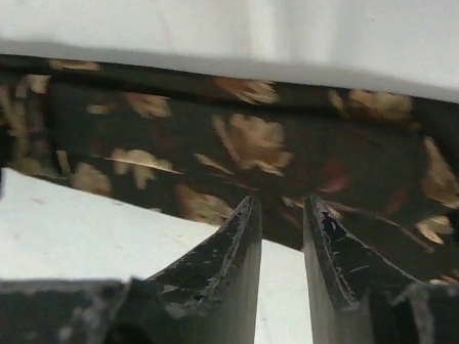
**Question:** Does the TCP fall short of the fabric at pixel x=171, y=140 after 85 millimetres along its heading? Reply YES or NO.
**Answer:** NO.

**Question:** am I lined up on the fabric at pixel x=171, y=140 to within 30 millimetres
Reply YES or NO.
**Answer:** NO.

